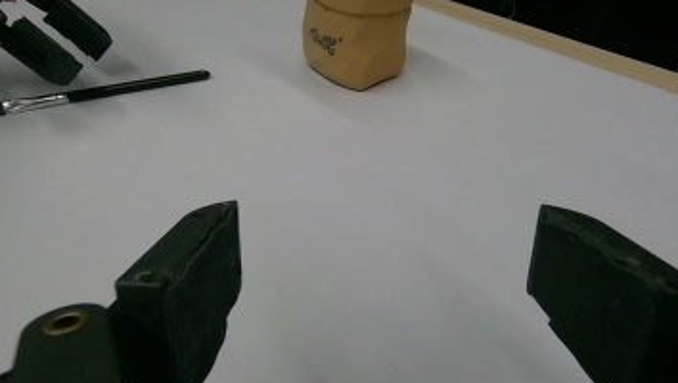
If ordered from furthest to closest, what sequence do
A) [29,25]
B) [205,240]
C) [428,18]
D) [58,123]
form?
[428,18], [58,123], [29,25], [205,240]

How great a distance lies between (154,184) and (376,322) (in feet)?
0.502

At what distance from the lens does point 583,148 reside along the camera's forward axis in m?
0.272

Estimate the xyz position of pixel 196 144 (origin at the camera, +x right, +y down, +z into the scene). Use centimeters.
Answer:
(-9.3, -3.1, 27.2)

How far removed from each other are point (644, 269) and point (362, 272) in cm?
13.8

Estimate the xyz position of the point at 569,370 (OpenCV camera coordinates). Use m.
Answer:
(0.092, 0.072, 0.163)

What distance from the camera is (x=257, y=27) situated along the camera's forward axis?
41.3 centimetres

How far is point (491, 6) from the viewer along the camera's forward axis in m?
1.631

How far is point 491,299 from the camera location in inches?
7.40

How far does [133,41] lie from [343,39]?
0.217 meters

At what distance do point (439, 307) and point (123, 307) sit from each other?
0.484 ft

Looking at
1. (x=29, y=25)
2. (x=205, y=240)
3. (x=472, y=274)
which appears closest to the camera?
(x=205, y=240)

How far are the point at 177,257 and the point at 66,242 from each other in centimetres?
18.0

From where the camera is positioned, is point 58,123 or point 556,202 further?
point 58,123

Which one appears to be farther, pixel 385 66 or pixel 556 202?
pixel 385 66

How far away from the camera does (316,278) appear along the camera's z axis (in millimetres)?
196

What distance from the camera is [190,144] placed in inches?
10.72

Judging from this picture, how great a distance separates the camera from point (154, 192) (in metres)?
0.239

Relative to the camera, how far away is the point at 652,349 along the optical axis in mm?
65

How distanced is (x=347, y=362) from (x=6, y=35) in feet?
0.931

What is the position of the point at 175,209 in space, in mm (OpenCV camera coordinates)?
(-90, 10, 230)

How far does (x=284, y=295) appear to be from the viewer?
0.621 ft

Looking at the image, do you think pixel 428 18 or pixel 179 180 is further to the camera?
pixel 428 18
